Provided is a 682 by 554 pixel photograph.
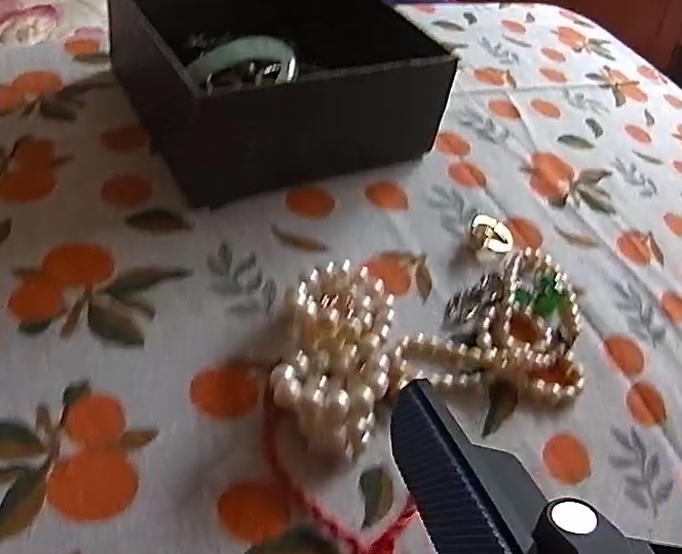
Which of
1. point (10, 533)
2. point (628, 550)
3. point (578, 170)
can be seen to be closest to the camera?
point (628, 550)

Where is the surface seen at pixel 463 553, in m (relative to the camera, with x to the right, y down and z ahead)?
(0.020, 0.041, 0.088)

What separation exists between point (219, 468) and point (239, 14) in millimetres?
249

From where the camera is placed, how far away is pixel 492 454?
0.320 ft

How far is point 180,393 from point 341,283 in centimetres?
6.9

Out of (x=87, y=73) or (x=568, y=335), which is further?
(x=87, y=73)

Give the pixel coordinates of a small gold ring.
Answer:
(486,234)

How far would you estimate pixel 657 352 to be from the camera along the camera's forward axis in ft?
0.830

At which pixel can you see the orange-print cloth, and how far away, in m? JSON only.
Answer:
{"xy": [29, 350], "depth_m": 0.192}

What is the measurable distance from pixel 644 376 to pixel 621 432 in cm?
3.3

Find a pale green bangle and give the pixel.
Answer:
(244,57)

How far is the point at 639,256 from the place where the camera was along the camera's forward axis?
0.294 m

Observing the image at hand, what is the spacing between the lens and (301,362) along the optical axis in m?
0.197

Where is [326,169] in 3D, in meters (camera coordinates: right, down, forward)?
(-0.006, -0.047, 0.275)

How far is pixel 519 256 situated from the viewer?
26.6cm

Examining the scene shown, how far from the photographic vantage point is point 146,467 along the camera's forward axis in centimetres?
17.6

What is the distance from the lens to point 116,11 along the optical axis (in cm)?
27.2

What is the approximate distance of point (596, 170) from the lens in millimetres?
337

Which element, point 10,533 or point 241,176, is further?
point 241,176

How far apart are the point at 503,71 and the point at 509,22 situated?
94mm

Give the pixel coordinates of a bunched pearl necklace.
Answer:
[332,350]
